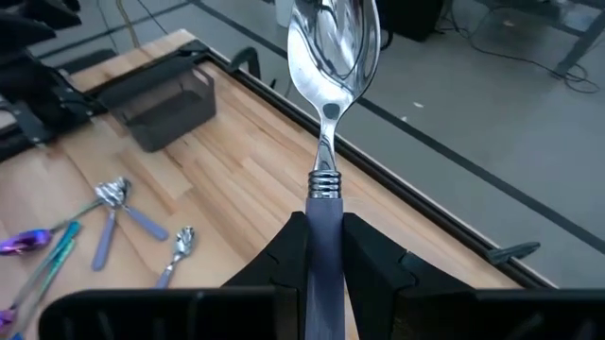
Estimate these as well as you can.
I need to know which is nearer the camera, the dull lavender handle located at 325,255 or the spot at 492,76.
the dull lavender handle located at 325,255
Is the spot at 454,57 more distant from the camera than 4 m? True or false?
false
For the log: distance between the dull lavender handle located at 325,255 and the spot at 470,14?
3.21 m
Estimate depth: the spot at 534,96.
2.04 m
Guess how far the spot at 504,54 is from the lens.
2.33 m
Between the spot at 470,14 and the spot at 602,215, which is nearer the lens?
the spot at 602,215
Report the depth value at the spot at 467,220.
1.47 m
